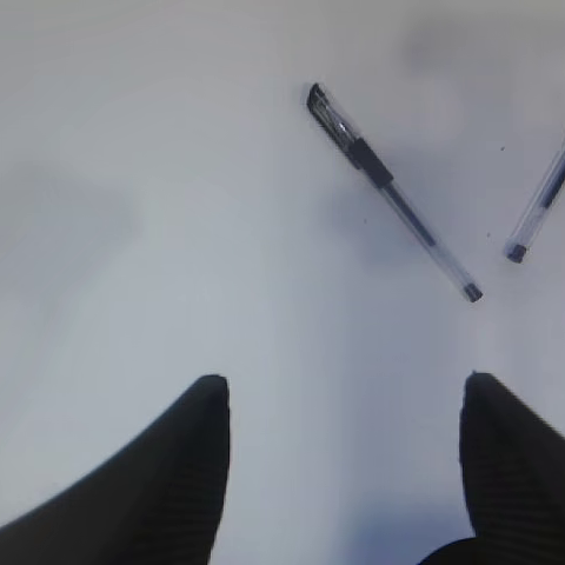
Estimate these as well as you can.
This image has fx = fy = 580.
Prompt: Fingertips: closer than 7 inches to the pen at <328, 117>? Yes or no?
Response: no

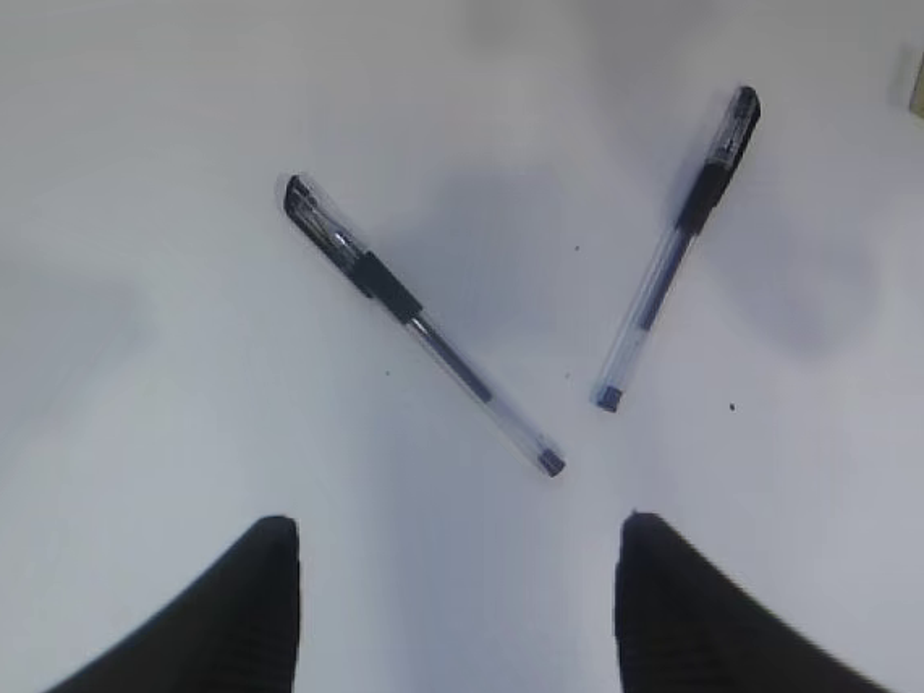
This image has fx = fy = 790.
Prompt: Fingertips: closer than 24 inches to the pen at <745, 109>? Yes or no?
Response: yes

